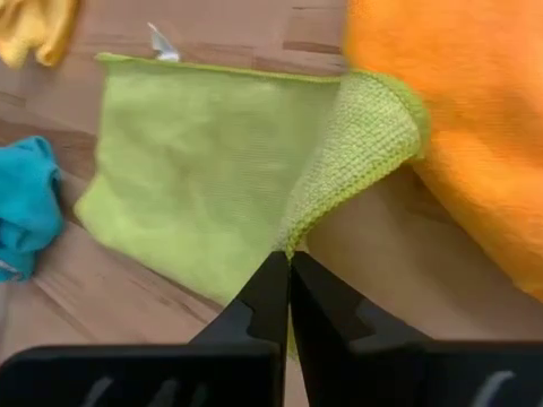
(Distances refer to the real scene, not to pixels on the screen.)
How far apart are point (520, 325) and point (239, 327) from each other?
0.504ft

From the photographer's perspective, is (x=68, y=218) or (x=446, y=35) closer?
(x=446, y=35)

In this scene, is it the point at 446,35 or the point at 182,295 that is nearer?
the point at 446,35

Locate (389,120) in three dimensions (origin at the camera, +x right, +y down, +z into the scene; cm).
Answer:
(4.1, -2.9, 13.0)

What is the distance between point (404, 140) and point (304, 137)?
0.086 metres

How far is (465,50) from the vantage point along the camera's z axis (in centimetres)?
14.8

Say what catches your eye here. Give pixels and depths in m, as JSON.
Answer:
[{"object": "orange towel", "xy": [500, 135], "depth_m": 0.143}, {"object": "lime green towel", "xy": [194, 170], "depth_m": 0.254}]

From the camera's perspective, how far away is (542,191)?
136 millimetres

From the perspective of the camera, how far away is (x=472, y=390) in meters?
0.037

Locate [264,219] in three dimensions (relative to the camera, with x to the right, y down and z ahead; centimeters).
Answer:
(-0.5, 1.0, 22.6)

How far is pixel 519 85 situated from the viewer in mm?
138

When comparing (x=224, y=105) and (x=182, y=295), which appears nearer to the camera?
(x=224, y=105)

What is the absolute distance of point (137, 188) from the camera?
11.27 inches

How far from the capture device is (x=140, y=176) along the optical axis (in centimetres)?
28.4

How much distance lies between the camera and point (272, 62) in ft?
0.742

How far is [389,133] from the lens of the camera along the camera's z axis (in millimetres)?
129

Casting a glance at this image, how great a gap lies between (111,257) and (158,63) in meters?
0.166

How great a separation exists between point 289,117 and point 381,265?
9.8cm
